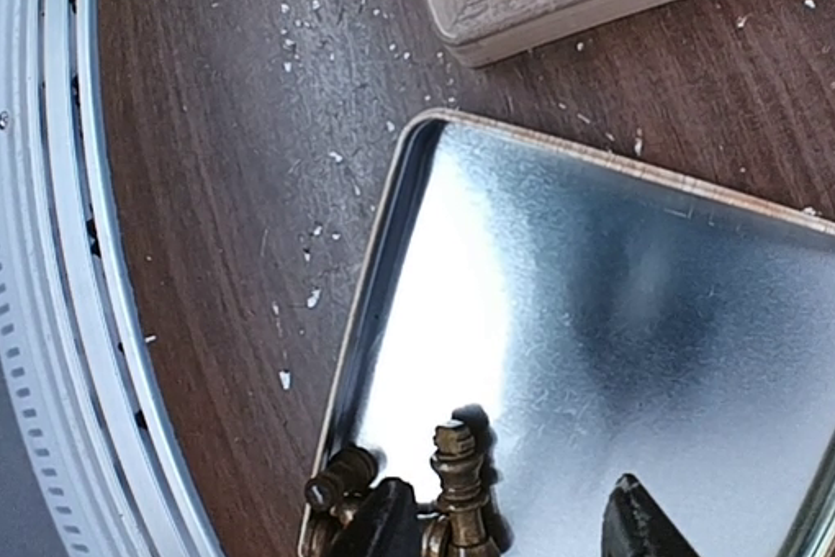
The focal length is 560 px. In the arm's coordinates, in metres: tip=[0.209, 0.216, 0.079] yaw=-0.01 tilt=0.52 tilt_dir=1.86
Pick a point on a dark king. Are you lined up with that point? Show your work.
Dark king: pixel (467, 503)
Where the gripper would land: (545, 402)
Gap right in the image: about -0.023 m
Gap up in the image: about -0.030 m
Image right, in the arm's axes = (cos(yaw), sin(yaw)) = (cos(-0.01), sin(-0.01)) = (1.000, -0.010)
Image up, in the arm's axes = (-sin(yaw), cos(yaw)) = (0.010, 1.000)
Move = gap right * image right + gap up * image up = -0.023 * (1.000, -0.010) + (-0.030) * (0.010, 1.000) = (-0.023, -0.030) m
Goal = tip + move = (0.209, 0.216) + (-0.023, -0.030) = (0.186, 0.186) m
Distance to move = sqrt((-0.023)^2 + (-0.030)^2) = 0.038 m
Lined up (within 0.02 m)? 0.038 >= 0.02, so no
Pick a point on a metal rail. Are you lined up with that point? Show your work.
Metal rail: pixel (33, 307)
Where the gripper would land: (545, 402)
Gap right in the image: about -0.249 m
Gap up in the image: about 0.016 m
Image right, in the arm's axes = (cos(yaw), sin(yaw)) = (cos(-0.01), sin(-0.01)) = (1.000, -0.010)
Image up, in the arm's axes = (-sin(yaw), cos(yaw)) = (0.010, 1.000)
Move = gap right * image right + gap up * image up = -0.249 * (1.000, -0.010) + 0.016 * (0.010, 1.000) = (-0.249, 0.018) m
Goal = tip + move = (0.209, 0.216) + (-0.249, 0.018) = (-0.040, 0.234) m
Distance to move = sqrt((-0.249)^2 + 0.018^2) = 0.250 m
Lined up (within 0.02 m)? 0.250 >= 0.02, so no
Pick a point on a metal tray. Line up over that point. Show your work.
Metal tray: pixel (655, 307)
Where the gripper would land: (545, 402)
Gap right in the image: about 0.033 m
Gap up in the image: about 0.028 m
Image right, in the arm's axes = (cos(yaw), sin(yaw)) = (cos(-0.01), sin(-0.01)) = (1.000, -0.010)
Image up, in the arm's axes = (-sin(yaw), cos(yaw)) = (0.010, 1.000)
Move = gap right * image right + gap up * image up = 0.033 * (1.000, -0.010) + 0.028 * (0.010, 1.000) = (0.033, 0.028) m
Goal = tip + move = (0.209, 0.216) + (0.033, 0.028) = (0.242, 0.244) m
Distance to move = sqrt(0.033^2 + 0.028^2) = 0.043 m
Already lined up (within 0.02 m)? 0.043 >= 0.02, so no
